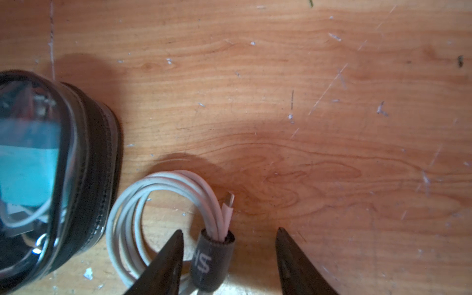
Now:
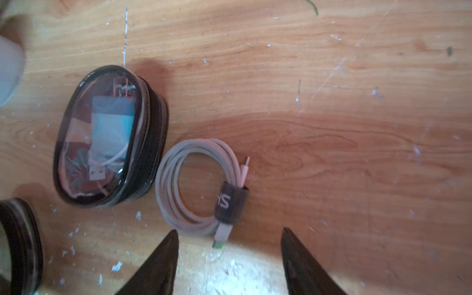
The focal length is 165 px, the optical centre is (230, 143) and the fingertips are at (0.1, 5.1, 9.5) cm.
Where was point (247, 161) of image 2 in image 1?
[231, 201]
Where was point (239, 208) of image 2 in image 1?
[222, 268]
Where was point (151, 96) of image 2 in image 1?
[90, 116]
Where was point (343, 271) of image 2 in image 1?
out of view
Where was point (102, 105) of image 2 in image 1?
[10, 133]
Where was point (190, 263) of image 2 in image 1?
out of view
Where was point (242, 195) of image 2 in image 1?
[226, 251]
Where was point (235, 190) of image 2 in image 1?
[217, 248]
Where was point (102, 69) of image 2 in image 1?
[4, 76]
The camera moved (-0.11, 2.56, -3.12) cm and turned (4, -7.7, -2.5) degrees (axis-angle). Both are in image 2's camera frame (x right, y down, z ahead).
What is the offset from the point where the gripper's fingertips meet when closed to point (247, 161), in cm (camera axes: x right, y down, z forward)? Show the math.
Match in image 1: (231, 201)
Lens distortion: small
Without the rotation = (231, 201) rotated by (-4, 7.7, 2.5) degrees = (251, 215)
Parallax in y = 215 - 161 = 54 px
Pixels from centre = 215 - 143 = 72 px
Depth = (focal length · move down - pixels from centre · move ahead) / parallax = (165 · 2.56 - 72 · (-3.12)) / 54 = (422.4 - (-224.64)) / 54 = 647.04 / 54 = 12.0 cm
Right of the camera = (x - centre x) · depth / focal length = (247 - 230) · 12.0 / 165 = 1.2 cm
Down from the camera = (y - centre y) · depth / focal length = (161 - 143) · 12.0 / 165 = 1.3 cm
From the fingertips = (right, down, depth) - fingertips = (1.2, 1.3, 12.0) - (0.1, 5.1, 9.5) = (1.1, -3.8, 2.5) cm
Between the fingers? no
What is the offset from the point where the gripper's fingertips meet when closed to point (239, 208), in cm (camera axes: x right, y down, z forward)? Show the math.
Match in image 1: (222, 268)
Lens distortion: small
Without the rotation = (222, 268) rotated by (-4, 7.7, 2.5) degrees = (238, 287)
Parallax in y = 287 - 208 = 79 px
Pixels from centre = 287 - 143 = 144 px
Depth = (focal length · move down - pixels from centre · move ahead) / parallax = (165 · 2.56 - 144 · (-3.12)) / 79 = (422.4 - (-449.28)) / 79 = 871.68 / 79 = 11.0 cm
Right of the camera ≈ 0.5 cm
Down from the camera ≈ 4.0 cm
From the fingertips = (right, down, depth) - fingertips = (0.5, 4.0, 11.0) - (0.1, 5.1, 9.5) = (0.4, -1.1, 1.5) cm
Between the fingers? no
